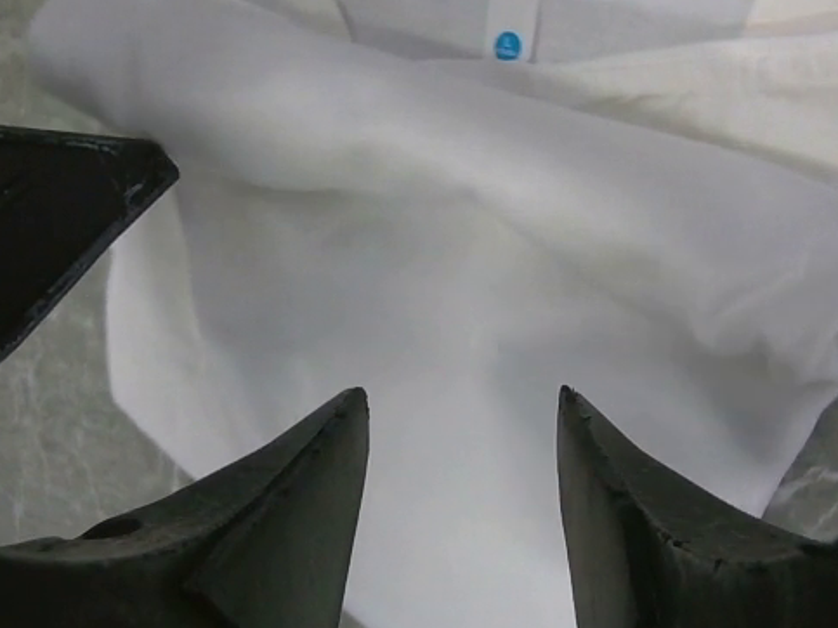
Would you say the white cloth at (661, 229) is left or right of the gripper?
right
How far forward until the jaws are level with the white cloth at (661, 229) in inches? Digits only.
0.6
